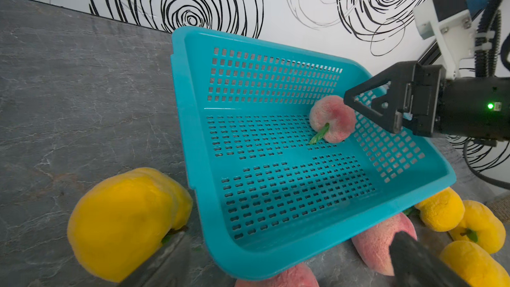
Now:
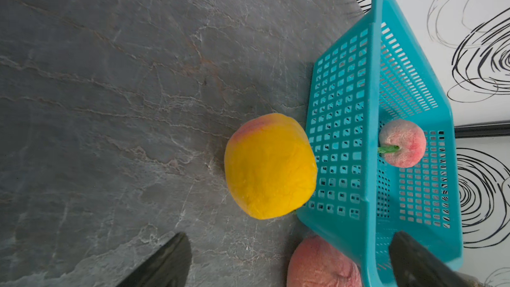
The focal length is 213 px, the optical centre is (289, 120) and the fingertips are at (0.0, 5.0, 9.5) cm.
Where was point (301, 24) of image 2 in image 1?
[171, 94]
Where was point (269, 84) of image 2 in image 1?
[147, 156]
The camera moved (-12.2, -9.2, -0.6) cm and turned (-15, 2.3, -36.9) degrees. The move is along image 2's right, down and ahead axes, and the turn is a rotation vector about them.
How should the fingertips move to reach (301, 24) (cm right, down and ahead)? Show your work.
Same point in image 1: (171, 94)
Lens distortion: small
With the camera's turn undone = (171, 94) rotated by (15, -2.3, 36.9) degrees = (209, -44)
Disparity in x = 209 - 301 = -92 px
Pixels from centre = 209 - 289 = -80 px
Depth = (focal length × move right - pixels from centre × move ahead) / disparity = (213 × (-12.2) - (-80) × (-0.6)) / (-92) = (-2598.6 - 48) / (-92) = -2646.6 / (-92) = 28.8 cm
Right of the camera ≈ 1.7 cm
Down from the camera ≈ -12.2 cm
From the fingertips = (right, down, depth) - fingertips = (1.7, -12.2, 28.8) - (0.0, 5.0, 9.5) = (1.7, -17.2, 19.3) cm
Is that point where the fingertips would close? no
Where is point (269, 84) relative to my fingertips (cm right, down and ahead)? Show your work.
Same point in image 1: (147, 156)
Lens distortion: small
With the camera's turn undone = (147, 156) rotated by (15, -2.3, 36.9) degrees = (153, 1)
Disparity in x = 153 - 269 = -116 px
Pixels from centre = 153 - 289 = -136 px
Depth = (focal length × move right - pixels from centre × move ahead) / disparity = (213 × (-12.2) - (-136) × (-0.6)) / (-116) = (-2598.6 - 81.6) / (-116) = -2680.2 / (-116) = 23.1 cm
Right of the camera ≈ -2.2 cm
Down from the camera ≈ -3.7 cm
From the fingertips = (right, down, depth) - fingertips = (-2.2, -3.7, 23.1) - (0.0, 5.0, 9.5) = (-2.2, -8.7, 13.6) cm
Is that point where the fingertips would close? no
